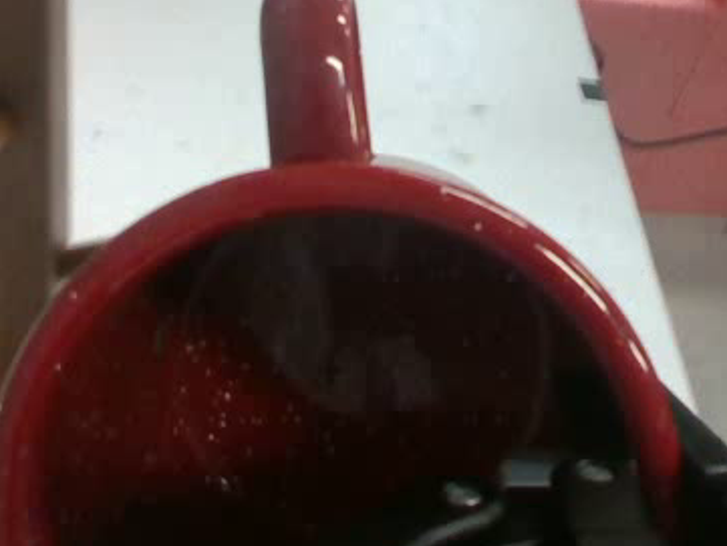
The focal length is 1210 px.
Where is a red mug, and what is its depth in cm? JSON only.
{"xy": [331, 329], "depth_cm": 19.9}
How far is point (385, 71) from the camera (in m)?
0.648
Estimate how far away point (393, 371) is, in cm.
20.0
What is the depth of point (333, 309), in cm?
19.8
